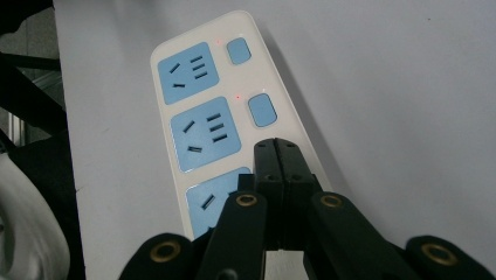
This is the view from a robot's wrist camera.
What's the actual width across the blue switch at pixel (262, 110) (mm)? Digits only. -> 11
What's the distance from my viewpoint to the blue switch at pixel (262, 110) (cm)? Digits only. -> 13
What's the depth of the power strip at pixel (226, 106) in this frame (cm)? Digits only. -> 13
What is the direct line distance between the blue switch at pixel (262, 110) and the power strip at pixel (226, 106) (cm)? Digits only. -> 2
